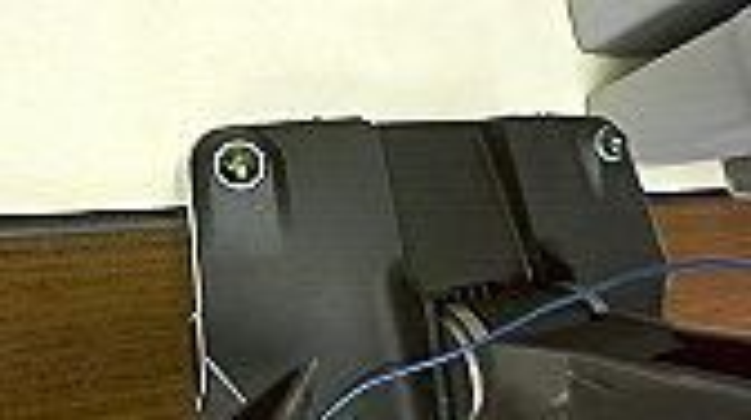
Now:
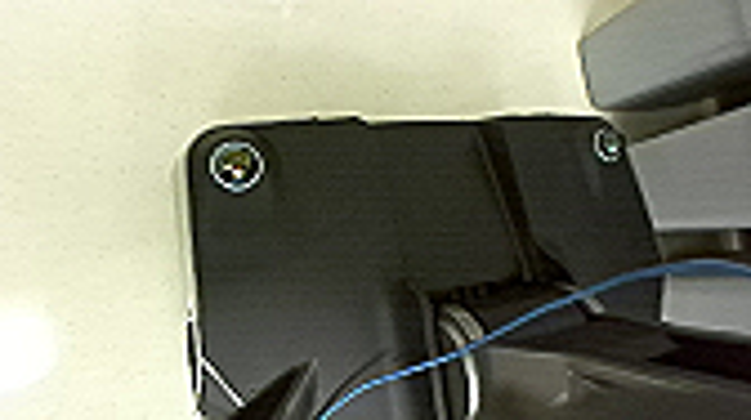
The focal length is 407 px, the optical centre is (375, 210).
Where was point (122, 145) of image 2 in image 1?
[125, 144]
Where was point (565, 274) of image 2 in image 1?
[567, 274]
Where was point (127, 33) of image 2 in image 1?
[129, 33]
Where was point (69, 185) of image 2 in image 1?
[71, 185]
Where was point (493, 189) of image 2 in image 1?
[495, 189]
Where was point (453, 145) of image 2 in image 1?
[455, 145]
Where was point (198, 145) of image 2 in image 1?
[203, 144]
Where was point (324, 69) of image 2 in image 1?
[325, 69]
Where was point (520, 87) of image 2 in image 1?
[521, 87]
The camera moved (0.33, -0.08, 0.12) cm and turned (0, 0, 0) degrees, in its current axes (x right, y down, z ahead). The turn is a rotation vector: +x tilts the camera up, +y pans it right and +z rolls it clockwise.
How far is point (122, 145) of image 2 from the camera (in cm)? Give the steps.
Match in image 1: (125, 144)
Lens distortion: small
With the camera's turn undone = (125, 144) rotated by (0, 0, 0) degrees = (125, 144)
Disparity in x = 125 − 122 = 3 px, too small to triangulate
Estimated depth ≈ 68.0 cm
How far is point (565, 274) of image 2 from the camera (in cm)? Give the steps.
Match in image 1: (567, 274)
Lens distortion: small
With the camera's turn undone = (567, 274) rotated by (0, 0, 0) degrees = (567, 274)
Disparity in x = 567 − 565 = 2 px, too small to triangulate
Estimated depth ≈ 53.2 cm
